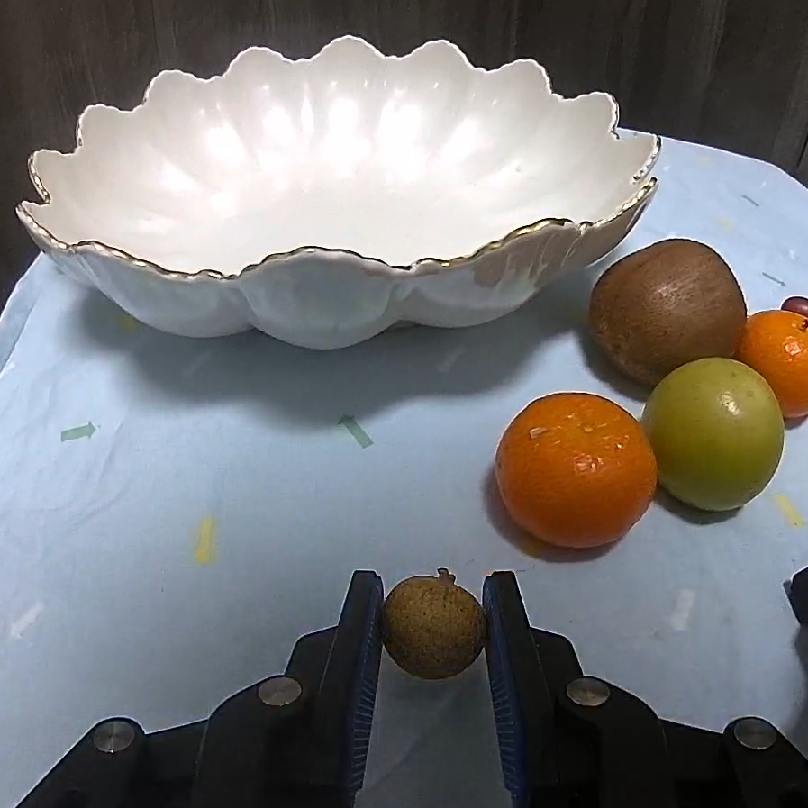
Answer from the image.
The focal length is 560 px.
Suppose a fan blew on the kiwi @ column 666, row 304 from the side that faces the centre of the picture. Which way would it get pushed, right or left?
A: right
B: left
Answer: A
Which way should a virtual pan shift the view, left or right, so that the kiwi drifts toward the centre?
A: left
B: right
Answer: B
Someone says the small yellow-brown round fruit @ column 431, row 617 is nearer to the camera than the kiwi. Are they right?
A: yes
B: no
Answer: A
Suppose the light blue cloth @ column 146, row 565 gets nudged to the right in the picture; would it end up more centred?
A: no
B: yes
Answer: B
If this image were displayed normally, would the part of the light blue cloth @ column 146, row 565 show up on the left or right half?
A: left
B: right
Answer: A
